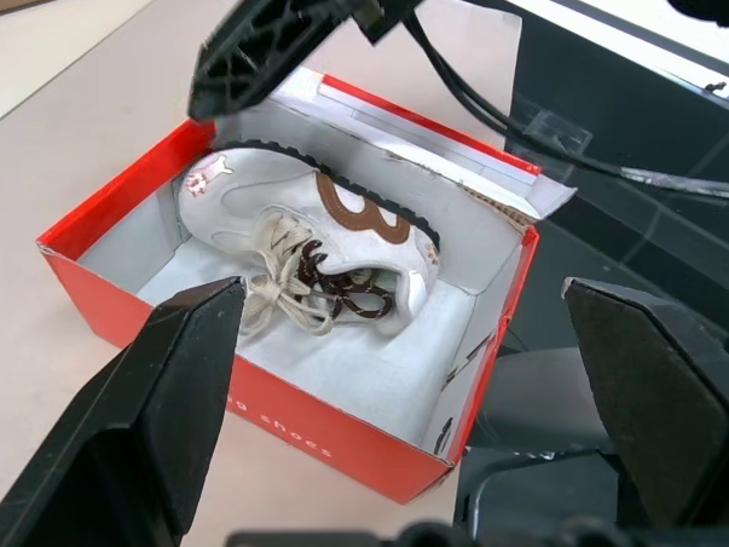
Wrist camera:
- d(the surface at (609, 419), the surface at (100, 34)) (inches): 19.9
- the surface at (100, 34) depth (from camera) (inches): 16.8
- farthest of the surface at (428, 288) and the surface at (609, 419): surface at (428, 288)
- lens-to-surface at (206, 287) distance (inches): 3.8
- sensor-to-surface at (317, 232) distance (inches): 10.4
- the surface at (271, 513) distance from viewpoint (inches): 8.9
